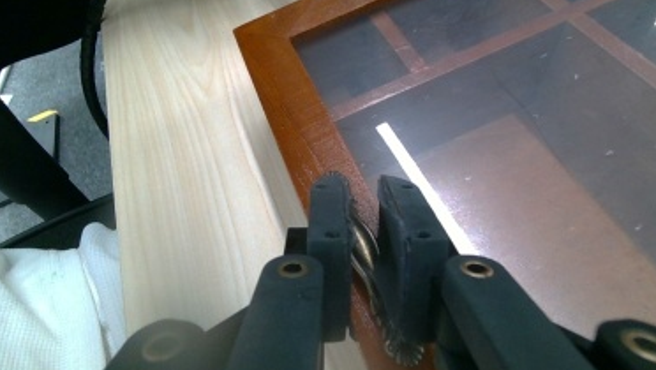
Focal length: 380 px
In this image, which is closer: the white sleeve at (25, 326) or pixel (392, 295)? pixel (392, 295)
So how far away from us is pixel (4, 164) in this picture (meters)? roughly 0.373 meters
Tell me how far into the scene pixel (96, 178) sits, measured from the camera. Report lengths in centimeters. roughly 118.5 centimeters
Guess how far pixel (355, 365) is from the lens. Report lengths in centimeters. roughly 15.2 centimeters
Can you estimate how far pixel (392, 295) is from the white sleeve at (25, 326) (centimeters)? roughly 28.5 centimeters
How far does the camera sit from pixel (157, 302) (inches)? roughly 7.4 inches
